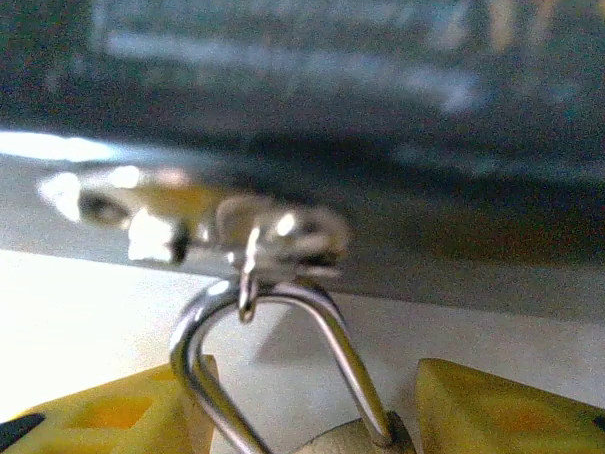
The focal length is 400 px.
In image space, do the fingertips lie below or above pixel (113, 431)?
above
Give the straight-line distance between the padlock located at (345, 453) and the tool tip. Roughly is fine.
approx. 22 mm
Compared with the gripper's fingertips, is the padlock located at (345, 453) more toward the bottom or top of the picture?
bottom
